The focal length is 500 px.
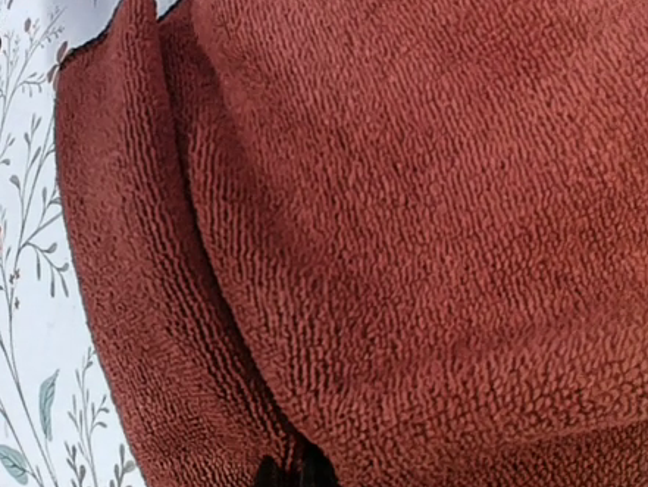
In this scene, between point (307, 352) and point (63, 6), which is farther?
point (63, 6)

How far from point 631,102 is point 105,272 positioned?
10.9cm

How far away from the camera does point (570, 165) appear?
0.233 feet

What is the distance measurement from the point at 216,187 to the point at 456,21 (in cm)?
5.6

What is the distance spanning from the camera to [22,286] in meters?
0.161

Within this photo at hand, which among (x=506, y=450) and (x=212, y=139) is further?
(x=212, y=139)

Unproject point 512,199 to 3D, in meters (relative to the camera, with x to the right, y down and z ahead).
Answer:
(0.030, -0.007, 0.076)

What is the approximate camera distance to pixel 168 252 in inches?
3.70

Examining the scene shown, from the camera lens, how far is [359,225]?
8.9cm

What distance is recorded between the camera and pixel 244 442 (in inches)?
3.45

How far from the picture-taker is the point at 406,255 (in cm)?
8.4

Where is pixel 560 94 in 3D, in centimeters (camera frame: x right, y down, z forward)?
(3.8, -2.3, 7.2)

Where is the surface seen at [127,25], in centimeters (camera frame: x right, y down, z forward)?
(-4.8, -5.3, 10.7)

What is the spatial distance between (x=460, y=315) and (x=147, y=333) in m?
0.061

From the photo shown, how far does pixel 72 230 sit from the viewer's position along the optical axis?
4.54 inches

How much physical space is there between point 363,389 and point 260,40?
0.076 meters

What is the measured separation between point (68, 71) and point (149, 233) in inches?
2.68

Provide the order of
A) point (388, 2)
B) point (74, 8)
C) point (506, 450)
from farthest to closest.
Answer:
point (74, 8) → point (388, 2) → point (506, 450)

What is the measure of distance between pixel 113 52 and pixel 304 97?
1.98 inches

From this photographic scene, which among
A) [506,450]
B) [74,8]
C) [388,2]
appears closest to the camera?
[506,450]

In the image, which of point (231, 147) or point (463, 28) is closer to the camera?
point (463, 28)

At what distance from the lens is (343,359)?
0.081 metres

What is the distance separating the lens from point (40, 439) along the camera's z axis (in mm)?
152
